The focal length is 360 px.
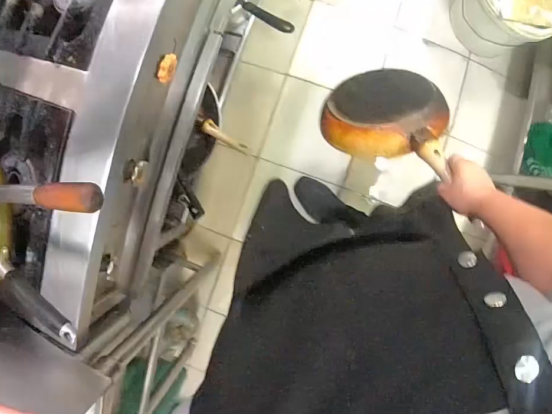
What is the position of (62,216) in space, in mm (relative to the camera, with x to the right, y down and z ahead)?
(-301, 18, 450)

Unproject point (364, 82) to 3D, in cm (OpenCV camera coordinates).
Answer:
(19.0, -26.2, 72.3)

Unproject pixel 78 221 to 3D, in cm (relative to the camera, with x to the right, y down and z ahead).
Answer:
(-27.2, 2.3, 45.0)

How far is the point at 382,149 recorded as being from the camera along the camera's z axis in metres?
0.633

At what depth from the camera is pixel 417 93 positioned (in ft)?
2.110

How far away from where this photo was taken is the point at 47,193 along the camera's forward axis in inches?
11.41

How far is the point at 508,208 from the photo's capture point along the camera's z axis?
0.416 metres

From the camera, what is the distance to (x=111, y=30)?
41.0 centimetres

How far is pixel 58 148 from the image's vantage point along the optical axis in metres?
0.439

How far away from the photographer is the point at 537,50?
931mm

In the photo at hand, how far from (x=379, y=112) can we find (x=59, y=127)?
0.546 metres

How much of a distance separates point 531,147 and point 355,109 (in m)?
0.701

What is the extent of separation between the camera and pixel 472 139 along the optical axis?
1.131 meters

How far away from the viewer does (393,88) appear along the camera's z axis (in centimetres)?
67.4
